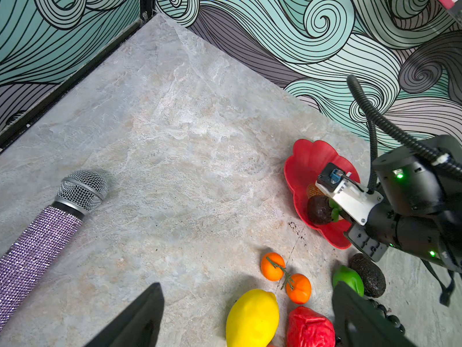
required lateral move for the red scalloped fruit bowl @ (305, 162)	right
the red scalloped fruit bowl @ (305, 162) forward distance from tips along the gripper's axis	403 millimeters
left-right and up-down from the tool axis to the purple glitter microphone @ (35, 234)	left: 231 millimeters, down: 58 millimeters
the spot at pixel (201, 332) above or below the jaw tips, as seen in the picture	below
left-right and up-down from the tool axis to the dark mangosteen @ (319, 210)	right: 149 millimeters, down: 143 millimeters
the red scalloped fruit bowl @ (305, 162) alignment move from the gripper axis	right: 153 millimeters, down: 103 millimeters
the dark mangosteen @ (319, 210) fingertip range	333 millimeters
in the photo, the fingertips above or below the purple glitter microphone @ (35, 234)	below
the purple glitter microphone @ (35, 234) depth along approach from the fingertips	106 millimeters
